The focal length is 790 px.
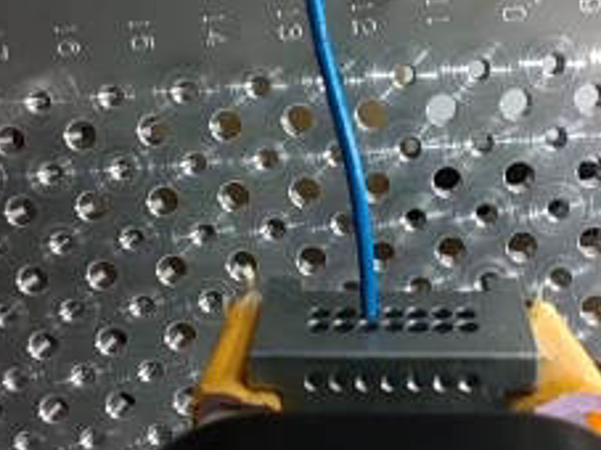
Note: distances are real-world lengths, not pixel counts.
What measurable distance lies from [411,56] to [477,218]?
4.9 cm

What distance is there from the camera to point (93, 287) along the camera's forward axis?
0.237 meters

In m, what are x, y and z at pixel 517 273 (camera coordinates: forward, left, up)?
(0.222, -0.062, -0.014)

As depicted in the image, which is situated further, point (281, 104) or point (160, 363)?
point (160, 363)

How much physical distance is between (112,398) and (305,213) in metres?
0.082

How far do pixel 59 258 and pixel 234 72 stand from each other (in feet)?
0.241

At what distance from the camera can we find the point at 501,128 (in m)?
0.213

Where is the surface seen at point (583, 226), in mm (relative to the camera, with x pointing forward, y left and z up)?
(217, -79, 0)

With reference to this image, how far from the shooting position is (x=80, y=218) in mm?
233

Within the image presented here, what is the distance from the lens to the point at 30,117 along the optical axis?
0.228 m

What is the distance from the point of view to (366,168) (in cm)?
22.0

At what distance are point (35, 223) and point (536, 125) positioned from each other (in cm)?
14.3

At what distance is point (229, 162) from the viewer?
0.225 metres

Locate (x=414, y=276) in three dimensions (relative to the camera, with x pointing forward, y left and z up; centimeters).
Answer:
(22.5, -3.2, -1.5)

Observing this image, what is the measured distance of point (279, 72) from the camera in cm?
21.7

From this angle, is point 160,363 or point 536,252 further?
point 160,363

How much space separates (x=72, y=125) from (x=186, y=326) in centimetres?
6.6

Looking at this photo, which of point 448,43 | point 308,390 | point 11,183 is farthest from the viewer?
point 11,183

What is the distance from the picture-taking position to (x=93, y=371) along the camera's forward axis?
0.243 meters

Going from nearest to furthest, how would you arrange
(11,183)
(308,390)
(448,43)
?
1. (308,390)
2. (448,43)
3. (11,183)

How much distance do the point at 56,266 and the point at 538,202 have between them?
138 millimetres

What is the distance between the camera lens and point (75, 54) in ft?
0.731

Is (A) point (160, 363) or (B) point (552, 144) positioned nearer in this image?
(B) point (552, 144)
